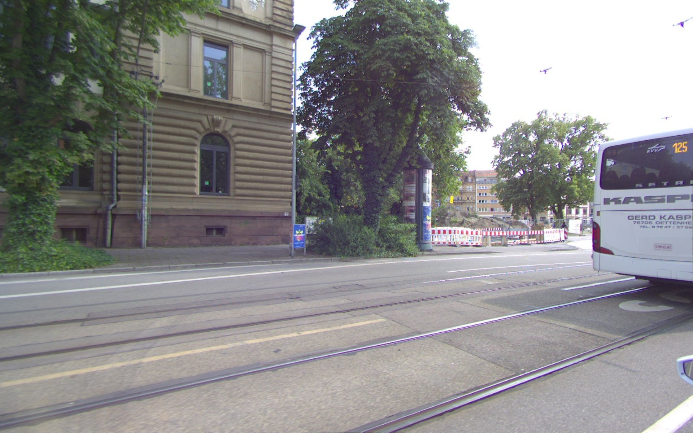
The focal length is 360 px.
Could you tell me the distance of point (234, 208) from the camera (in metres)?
18.1

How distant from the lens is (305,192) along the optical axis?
76.6ft

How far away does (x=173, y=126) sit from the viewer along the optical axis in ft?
54.9

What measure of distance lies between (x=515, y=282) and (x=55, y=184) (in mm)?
12803

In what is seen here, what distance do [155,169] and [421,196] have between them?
12.7 meters

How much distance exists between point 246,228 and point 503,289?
551 inches

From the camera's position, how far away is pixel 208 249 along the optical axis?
15.0 m

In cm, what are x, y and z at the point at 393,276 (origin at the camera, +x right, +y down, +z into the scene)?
(114, 143, 913)

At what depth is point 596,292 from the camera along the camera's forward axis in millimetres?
7466

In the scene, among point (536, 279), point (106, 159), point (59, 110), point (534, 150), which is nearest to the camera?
point (536, 279)

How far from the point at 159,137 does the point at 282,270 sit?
10550 mm

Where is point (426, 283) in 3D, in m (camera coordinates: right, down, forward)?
(1.79, 1.43, 8.27)

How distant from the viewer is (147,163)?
16.3 m

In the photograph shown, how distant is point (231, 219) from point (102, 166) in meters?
5.87

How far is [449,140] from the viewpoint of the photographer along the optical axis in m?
16.9

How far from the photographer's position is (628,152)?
25.6 feet

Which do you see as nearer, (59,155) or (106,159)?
(59,155)

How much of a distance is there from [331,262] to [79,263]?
732 cm

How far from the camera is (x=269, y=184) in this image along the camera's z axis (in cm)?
1924

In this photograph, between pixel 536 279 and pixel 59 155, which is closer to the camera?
pixel 536 279

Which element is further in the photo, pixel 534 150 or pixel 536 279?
pixel 534 150

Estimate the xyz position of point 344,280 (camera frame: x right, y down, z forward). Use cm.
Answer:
(-10, 141, 844)

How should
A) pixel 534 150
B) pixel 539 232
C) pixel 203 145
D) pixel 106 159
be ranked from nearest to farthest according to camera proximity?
pixel 106 159 → pixel 203 145 → pixel 539 232 → pixel 534 150
